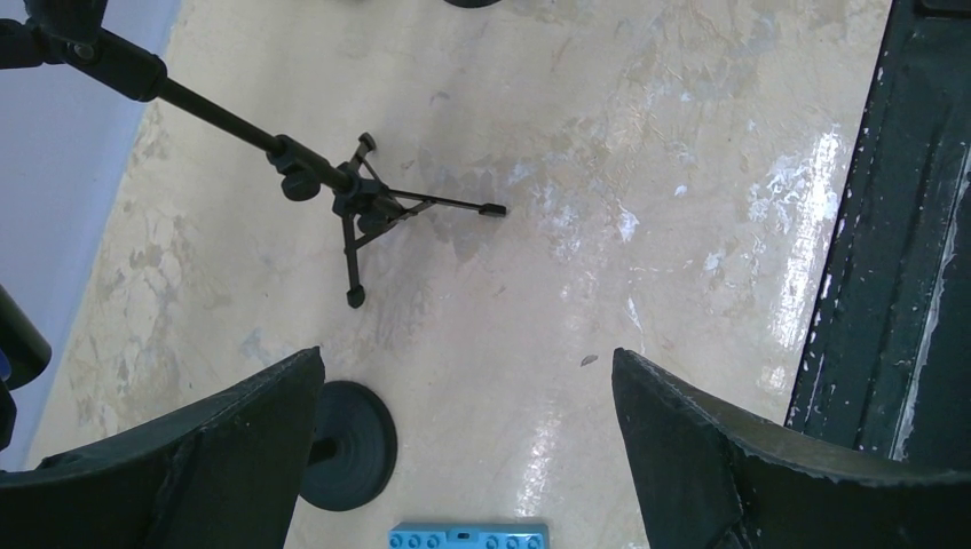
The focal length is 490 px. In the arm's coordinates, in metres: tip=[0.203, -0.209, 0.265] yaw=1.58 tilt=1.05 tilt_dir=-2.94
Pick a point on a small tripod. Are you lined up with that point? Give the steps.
Small tripod: pixel (99, 52)
Where the gripper would land, going straight down: (583, 363)
Error right in the picture ~ -0.145 m
Error up in the picture ~ 0.118 m
Picture right, in the arm's axes = (cos(yaw), sin(yaw)) = (cos(1.58), sin(1.58)) = (-0.009, 1.000)
Picture up, in the arm's axes = (-sin(yaw), cos(yaw)) = (-1.000, -0.009)
Move = error right * picture right + error up * picture up = -0.145 * (-0.009, 1.000) + 0.118 * (-1.000, -0.009) = (-0.117, -0.146) m
New position = tip + move = (0.203, -0.209) + (-0.117, -0.146) = (0.086, -0.355) m
Distance to move = sqrt((-0.117)**2 + (-0.146)**2) = 0.187 m
Lined up (within 0.02 m)? 0.187 >= 0.02, so no
